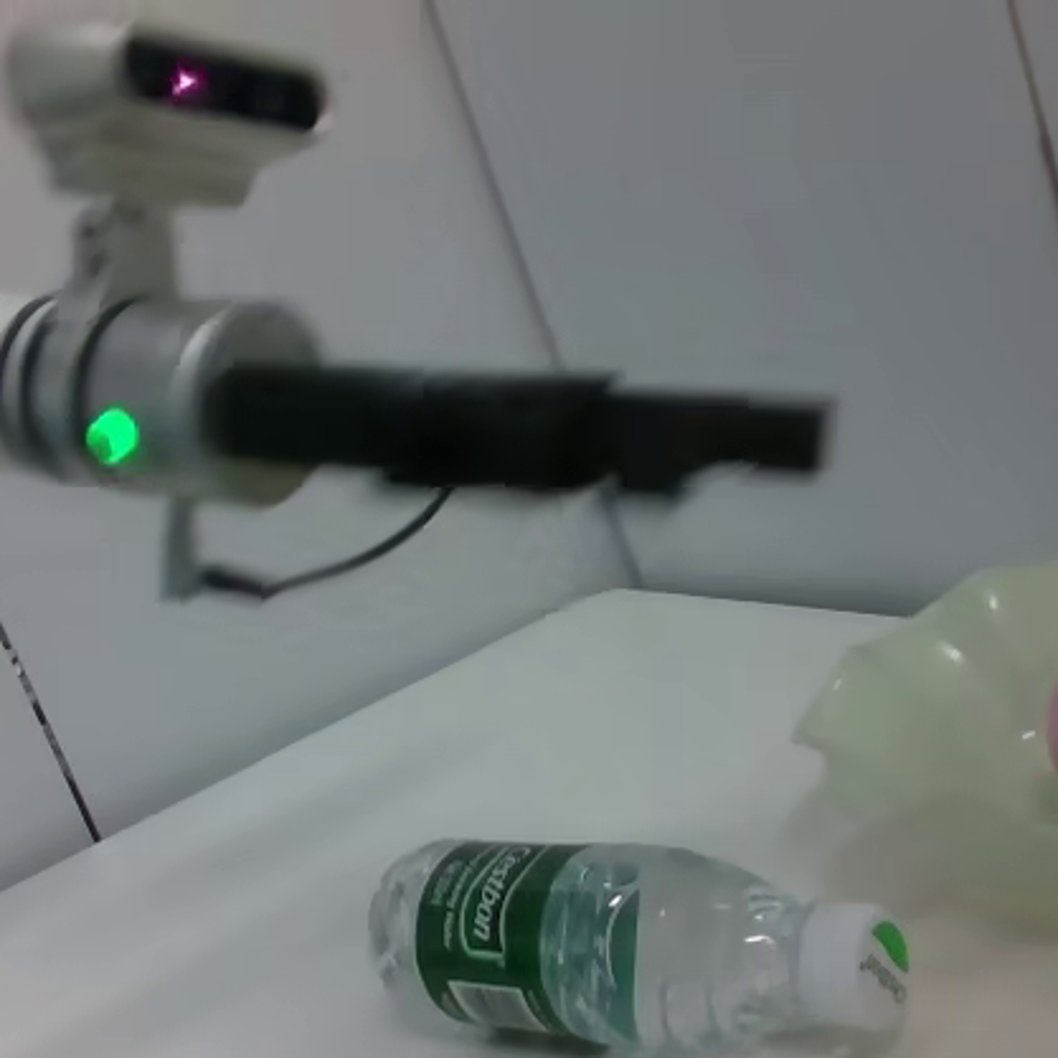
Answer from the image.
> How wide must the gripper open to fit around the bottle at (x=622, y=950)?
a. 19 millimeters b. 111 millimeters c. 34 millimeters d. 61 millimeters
d.
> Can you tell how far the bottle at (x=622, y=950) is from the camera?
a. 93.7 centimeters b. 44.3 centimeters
b.
